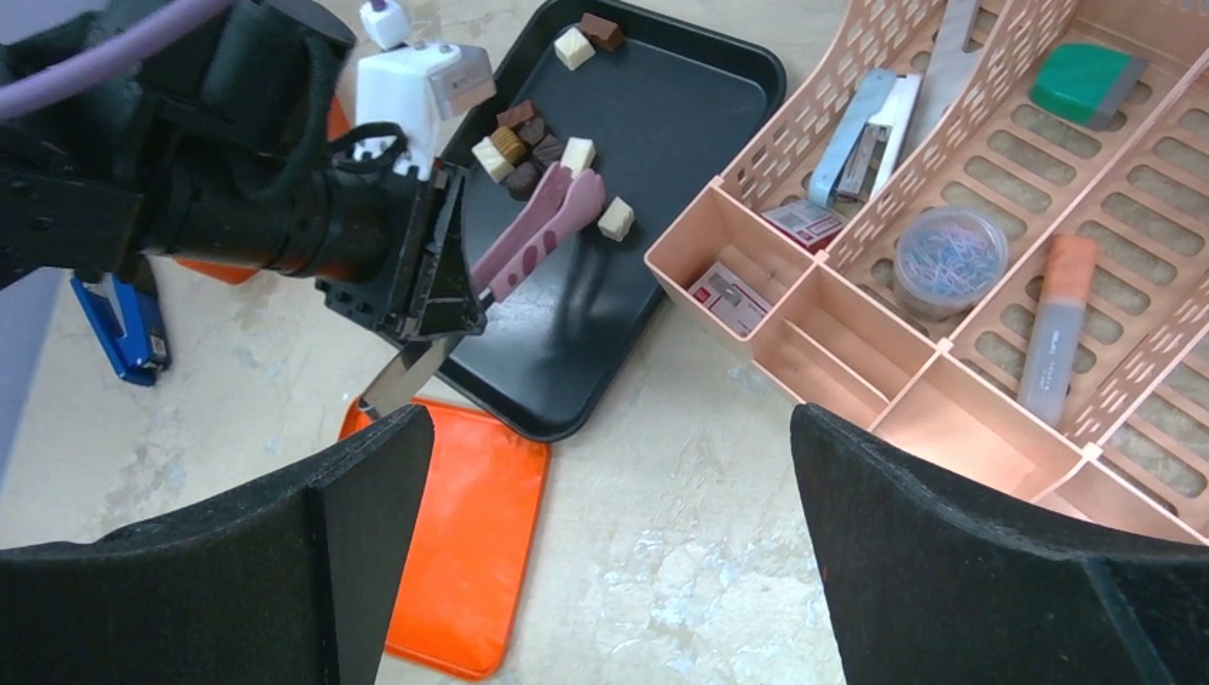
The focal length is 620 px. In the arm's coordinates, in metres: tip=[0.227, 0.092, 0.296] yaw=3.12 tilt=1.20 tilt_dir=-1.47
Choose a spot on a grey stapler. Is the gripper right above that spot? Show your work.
Grey stapler: pixel (856, 136)
Where the gripper would land: (742, 490)
Error right in the picture ≈ 0.093 m
Error up in the picture ≈ 0.229 m
Picture right, in the arm's axes = (cos(yaw), sin(yaw)) = (cos(3.12), sin(3.12)) = (-1.000, 0.022)
Picture up, in the arm's axes = (-sin(yaw), cos(yaw)) = (-0.022, -1.000)
Move = error right * picture right + error up * picture up = 0.093 * (-1.000, 0.022) + 0.229 * (-0.022, -1.000) = (-0.098, -0.227) m
Goal = tip + move = (0.227, 0.092) + (-0.098, -0.227) = (0.129, -0.135) m
Length of the move = sqrt((-0.098)^2 + (-0.227)^2) = 0.247 m
Lined up (within 0.02 m)? 0.247 >= 0.02, so no
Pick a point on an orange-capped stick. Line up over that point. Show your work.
Orange-capped stick: pixel (1062, 328)
Where the gripper would land: (742, 490)
Error right in the picture ≈ 0.195 m
Error up in the picture ≈ 0.087 m
Picture right, in the arm's axes = (cos(yaw), sin(yaw)) = (cos(3.12), sin(3.12)) = (-1.000, 0.022)
Picture up, in the arm's axes = (-sin(yaw), cos(yaw)) = (-0.022, -1.000)
Move = error right * picture right + error up * picture up = 0.195 * (-1.000, 0.022) + 0.087 * (-0.022, -1.000) = (-0.197, -0.083) m
Goal = tip + move = (0.227, 0.092) + (-0.197, -0.083) = (0.030, 0.009) m
Length of the move = sqrt((-0.197)^2 + (-0.083)^2) = 0.214 m
Lined up before moving (within 0.02 m)? 0.214 >= 0.02, so no
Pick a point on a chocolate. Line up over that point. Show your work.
Chocolate: pixel (515, 147)
Where the gripper would land: (742, 490)
Error right in the picture ≈ -0.166 m
Error up in the picture ≈ 0.276 m
Picture right, in the arm's axes = (cos(yaw), sin(yaw)) = (cos(3.12), sin(3.12)) = (-1.000, 0.022)
Picture up, in the arm's axes = (-sin(yaw), cos(yaw)) = (-0.022, -1.000)
Move = error right * picture right + error up * picture up = -0.166 * (-1.000, 0.022) + 0.276 * (-0.022, -1.000) = (0.160, -0.280) m
Goal = tip + move = (0.227, 0.092) + (0.160, -0.280) = (0.387, -0.188) m
Length of the move = sqrt(0.160^2 + (-0.280)^2) = 0.322 m
Lined up before moving (within 0.02 m)? 0.322 >= 0.02, so no
